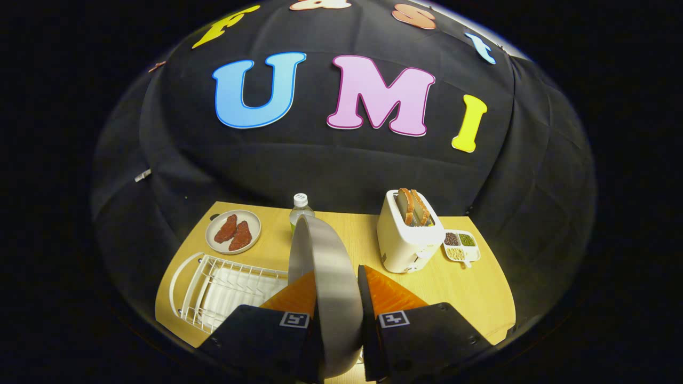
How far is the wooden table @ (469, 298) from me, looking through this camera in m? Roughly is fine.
Estimated at 0.30 m.

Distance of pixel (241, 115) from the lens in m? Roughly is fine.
Estimated at 0.42 m.

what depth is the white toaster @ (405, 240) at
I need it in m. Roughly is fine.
Depth: 0.34 m.

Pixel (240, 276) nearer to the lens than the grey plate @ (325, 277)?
No

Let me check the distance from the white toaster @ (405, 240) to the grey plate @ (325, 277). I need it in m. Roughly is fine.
They're about 0.28 m apart.

